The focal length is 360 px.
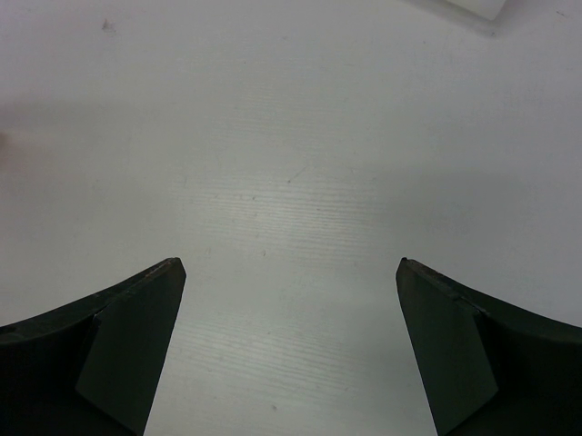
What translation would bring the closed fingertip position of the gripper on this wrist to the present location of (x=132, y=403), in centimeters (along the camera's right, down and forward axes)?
(-4.5, 3.3, -4.6)

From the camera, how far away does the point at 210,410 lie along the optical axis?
311 millimetres

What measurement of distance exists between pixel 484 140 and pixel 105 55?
385 millimetres

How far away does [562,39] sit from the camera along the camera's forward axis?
0.956ft

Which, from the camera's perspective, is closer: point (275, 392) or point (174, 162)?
point (275, 392)

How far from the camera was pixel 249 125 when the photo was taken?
33.7 cm

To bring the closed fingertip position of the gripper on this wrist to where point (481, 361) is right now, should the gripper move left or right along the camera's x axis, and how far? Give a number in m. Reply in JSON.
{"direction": "right", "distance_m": 0.045}

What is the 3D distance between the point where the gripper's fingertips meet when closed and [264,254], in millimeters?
172

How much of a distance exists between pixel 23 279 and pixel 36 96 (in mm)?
200

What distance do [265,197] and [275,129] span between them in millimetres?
64

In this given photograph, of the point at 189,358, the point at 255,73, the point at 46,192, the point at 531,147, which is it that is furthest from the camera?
the point at 46,192

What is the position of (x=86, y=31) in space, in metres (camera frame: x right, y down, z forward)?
(-0.222, -0.205, 0.390)

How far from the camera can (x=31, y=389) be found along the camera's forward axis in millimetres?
64

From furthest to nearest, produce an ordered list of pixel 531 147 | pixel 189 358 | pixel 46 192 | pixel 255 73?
pixel 46 192, pixel 255 73, pixel 189 358, pixel 531 147

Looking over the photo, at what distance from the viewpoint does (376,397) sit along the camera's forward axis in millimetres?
285

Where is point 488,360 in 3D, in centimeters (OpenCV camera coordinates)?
(4.5, 3.2, 7.9)

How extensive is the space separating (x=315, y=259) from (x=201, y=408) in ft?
0.54

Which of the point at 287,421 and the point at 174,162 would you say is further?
the point at 174,162

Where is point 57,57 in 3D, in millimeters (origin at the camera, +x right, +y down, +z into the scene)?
(-256, -177, 394)

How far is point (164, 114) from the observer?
0.36 meters

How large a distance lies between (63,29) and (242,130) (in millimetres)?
253

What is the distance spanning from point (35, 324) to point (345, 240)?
251 millimetres

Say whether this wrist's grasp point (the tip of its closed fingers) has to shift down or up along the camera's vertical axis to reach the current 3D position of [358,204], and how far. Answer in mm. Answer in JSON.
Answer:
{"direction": "up", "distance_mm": 31}

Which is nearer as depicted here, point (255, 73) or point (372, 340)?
point (372, 340)

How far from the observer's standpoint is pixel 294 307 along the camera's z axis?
1.009 feet

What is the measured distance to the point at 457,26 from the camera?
0.31 meters

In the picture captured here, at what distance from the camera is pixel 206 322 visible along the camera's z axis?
322 mm
